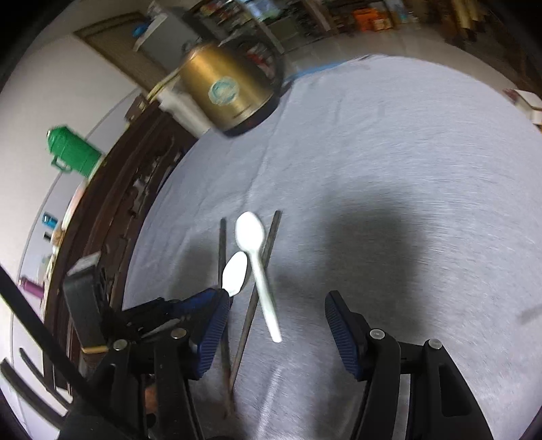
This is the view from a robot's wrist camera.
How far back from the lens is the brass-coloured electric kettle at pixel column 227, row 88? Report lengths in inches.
~11.5 in
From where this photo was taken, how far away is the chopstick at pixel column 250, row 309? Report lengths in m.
~0.195 m
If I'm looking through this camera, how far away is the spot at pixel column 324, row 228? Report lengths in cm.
~19.3 cm
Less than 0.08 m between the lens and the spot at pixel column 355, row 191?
no
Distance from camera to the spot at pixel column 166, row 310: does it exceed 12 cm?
yes
